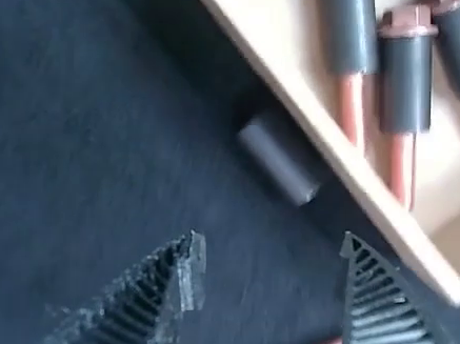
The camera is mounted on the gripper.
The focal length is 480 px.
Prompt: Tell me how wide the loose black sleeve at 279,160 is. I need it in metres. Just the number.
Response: 0.019

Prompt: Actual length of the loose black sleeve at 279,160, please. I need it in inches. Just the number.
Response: 1.5

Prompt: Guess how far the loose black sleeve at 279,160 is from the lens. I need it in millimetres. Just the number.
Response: 178

